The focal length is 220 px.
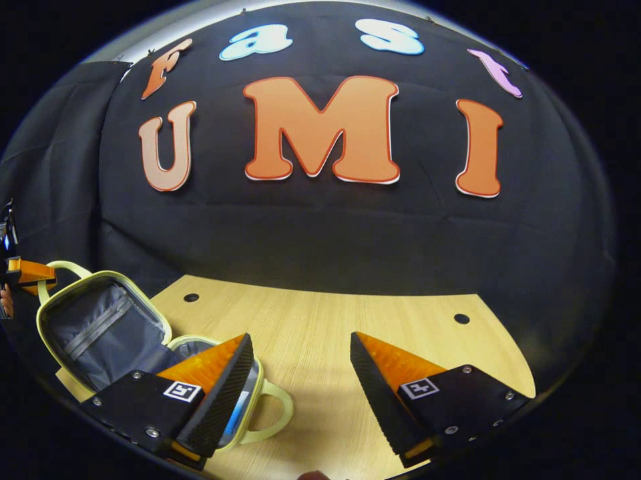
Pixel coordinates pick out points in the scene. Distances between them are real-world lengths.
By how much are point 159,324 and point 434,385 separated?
50.7 centimetres

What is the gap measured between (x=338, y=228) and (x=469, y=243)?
387 mm

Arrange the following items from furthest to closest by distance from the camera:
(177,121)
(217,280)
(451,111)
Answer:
(217,280) → (177,121) → (451,111)

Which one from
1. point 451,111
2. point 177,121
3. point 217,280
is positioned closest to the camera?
point 451,111

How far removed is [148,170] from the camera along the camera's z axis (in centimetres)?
48.3

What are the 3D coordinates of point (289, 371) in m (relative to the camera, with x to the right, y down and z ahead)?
(-0.057, 0.306, 0.359)

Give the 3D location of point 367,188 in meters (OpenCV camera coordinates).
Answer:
(0.108, -0.133, 0.467)

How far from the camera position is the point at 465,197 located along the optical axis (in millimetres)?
448

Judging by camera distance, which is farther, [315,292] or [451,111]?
[315,292]

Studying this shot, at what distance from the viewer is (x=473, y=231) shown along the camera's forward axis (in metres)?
0.487

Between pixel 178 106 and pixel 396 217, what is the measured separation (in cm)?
70.7

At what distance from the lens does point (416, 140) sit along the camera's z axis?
0.404 metres

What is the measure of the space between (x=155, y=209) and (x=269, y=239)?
1.352ft

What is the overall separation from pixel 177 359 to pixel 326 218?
1.629 ft

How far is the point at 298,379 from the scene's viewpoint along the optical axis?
33.9 centimetres

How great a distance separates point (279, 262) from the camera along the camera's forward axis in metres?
0.599

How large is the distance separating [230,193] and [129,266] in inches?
24.67

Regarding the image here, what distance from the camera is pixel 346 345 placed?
444 millimetres

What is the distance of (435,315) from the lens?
1.785 ft

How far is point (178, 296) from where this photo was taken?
1.852 ft

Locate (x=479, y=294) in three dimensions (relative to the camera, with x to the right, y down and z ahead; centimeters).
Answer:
(58.4, 21.4, 59.9)

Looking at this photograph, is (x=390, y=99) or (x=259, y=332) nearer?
(x=390, y=99)

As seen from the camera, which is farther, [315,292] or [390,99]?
[315,292]
